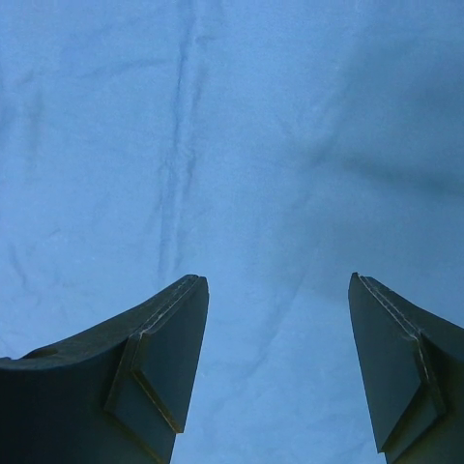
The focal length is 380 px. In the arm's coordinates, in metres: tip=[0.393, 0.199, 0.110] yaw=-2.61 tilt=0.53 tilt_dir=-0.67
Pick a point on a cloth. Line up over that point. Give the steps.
Cloth: pixel (280, 145)
Spot straight below the gripper: (306, 202)
Error right in the picture ≈ -0.016 m
Error up in the picture ≈ 0.035 m
Picture right, in the arm's axes = (cos(yaw), sin(yaw)) = (cos(-2.61), sin(-2.61)) = (-0.862, -0.507)
Picture up, in the arm's axes = (-sin(yaw), cos(yaw)) = (0.507, -0.862)
Move = error right · picture right + error up · picture up = -0.016 · (-0.862, -0.507) + 0.035 · (0.507, -0.862) = (0.032, -0.022) m
Target = tip + move = (0.393, 0.199) + (0.032, -0.022) = (0.425, 0.177) m
Distance to move = √(0.032² + (-0.022)²) = 0.039 m
Lined up before the move (within 0.02 m)? 0.039 ≥ 0.02, so no
